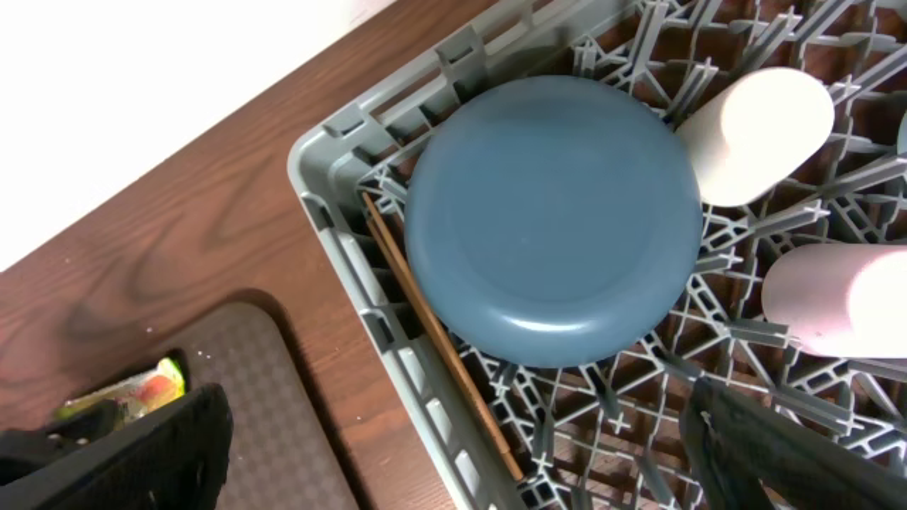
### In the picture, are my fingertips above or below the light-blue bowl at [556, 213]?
below

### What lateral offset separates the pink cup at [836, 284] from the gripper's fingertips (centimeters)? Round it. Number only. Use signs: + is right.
21

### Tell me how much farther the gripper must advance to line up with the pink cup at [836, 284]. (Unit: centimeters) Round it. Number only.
15

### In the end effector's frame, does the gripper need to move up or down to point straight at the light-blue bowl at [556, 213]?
down

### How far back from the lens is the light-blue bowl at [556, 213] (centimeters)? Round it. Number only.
27

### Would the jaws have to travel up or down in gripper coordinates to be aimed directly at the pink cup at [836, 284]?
down

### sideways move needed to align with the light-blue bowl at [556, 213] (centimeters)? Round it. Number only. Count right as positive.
6

